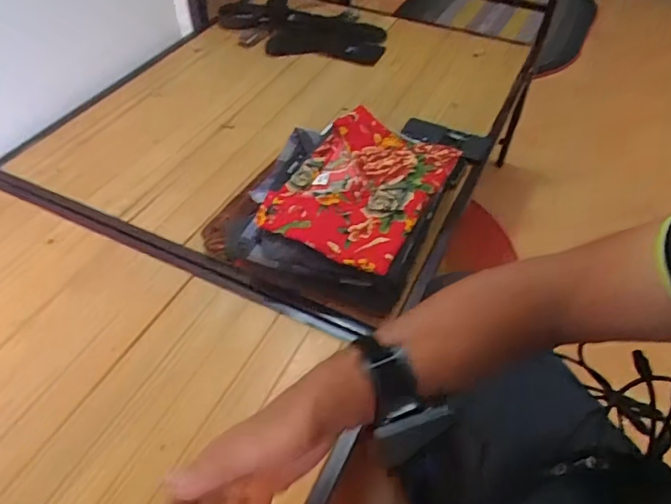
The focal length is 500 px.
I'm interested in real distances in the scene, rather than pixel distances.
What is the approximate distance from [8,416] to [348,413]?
453 millimetres

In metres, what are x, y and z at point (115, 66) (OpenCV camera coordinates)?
(-0.672, -0.564, 1.515)

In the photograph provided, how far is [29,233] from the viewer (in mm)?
782

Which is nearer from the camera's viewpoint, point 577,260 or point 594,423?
point 577,260

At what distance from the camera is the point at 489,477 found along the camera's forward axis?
19.62 inches

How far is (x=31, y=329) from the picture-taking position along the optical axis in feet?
2.179

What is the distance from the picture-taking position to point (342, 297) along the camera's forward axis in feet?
2.229

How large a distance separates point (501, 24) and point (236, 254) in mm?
1873

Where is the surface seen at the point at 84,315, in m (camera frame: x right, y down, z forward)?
(-0.349, 0.087, 0.689)

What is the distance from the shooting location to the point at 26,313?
70.4cm

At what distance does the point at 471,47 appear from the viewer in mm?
1382

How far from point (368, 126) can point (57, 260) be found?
0.532 m

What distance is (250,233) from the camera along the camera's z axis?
2.374 ft

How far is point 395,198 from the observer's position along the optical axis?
28.64 inches

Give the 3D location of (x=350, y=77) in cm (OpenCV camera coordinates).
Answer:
(3.7, -41.6, 118.6)

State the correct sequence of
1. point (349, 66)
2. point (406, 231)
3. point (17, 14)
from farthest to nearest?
point (17, 14)
point (349, 66)
point (406, 231)

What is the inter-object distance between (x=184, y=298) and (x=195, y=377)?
0.398ft

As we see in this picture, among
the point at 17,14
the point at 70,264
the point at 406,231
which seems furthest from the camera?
the point at 17,14

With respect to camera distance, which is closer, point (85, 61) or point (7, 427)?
point (7, 427)

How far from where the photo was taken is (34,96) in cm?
148.5

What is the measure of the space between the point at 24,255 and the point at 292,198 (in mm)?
422

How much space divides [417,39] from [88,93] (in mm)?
1024
